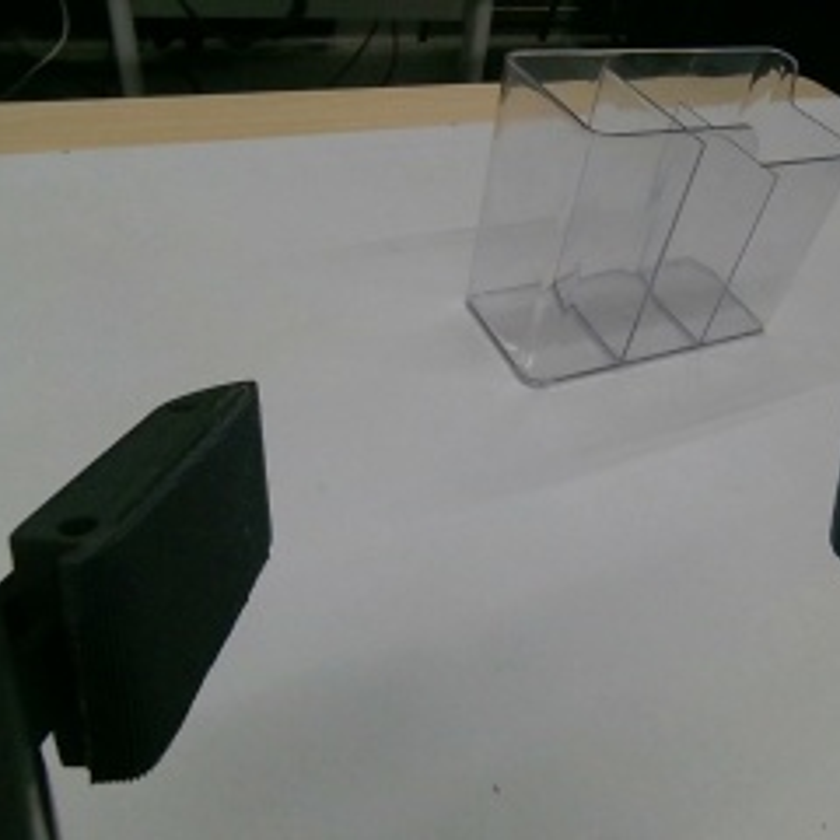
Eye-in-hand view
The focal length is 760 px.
[request] Quick check: width of the organiser at (656, 211) in metres?
[reply] I'd put it at 0.134 metres.
[request] Say the depth of the organiser at (656, 211). Report lengths in metres.
[reply] Roughly 0.252 metres from the viewpoint.
